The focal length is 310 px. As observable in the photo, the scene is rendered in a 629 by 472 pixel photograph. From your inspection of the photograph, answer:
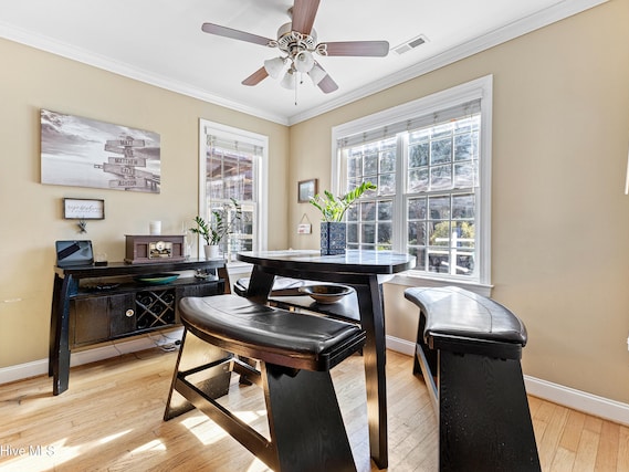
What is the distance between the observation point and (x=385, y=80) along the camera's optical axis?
2996 mm

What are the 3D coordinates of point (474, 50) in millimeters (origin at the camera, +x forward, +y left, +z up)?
(2437, -1249, 1450)

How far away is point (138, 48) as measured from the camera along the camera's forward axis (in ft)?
8.16

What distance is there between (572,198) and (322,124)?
8.29ft

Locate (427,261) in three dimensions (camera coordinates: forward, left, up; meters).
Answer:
(2.78, -1.00, -0.23)

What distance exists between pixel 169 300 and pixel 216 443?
4.34ft

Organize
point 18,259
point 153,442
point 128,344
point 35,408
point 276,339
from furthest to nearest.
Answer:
point 128,344, point 18,259, point 35,408, point 153,442, point 276,339

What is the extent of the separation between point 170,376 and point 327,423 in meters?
1.59

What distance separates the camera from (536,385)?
2.14 meters

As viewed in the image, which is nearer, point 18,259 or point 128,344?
point 18,259

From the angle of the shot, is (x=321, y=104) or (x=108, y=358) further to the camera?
(x=321, y=104)

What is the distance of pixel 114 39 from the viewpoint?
7.78ft

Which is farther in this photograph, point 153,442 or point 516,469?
point 153,442

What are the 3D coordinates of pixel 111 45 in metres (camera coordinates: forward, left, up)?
(2.45, 1.63, 1.52)

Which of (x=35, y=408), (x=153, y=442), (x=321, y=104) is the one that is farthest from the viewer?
(x=321, y=104)

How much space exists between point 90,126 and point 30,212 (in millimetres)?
823

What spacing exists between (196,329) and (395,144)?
2.51 meters

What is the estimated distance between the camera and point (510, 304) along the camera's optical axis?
2262 millimetres

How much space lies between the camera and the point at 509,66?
7.49ft

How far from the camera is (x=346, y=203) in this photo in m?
1.92

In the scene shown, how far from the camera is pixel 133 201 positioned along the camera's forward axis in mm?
2793

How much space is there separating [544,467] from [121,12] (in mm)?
3619

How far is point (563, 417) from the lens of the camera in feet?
6.28
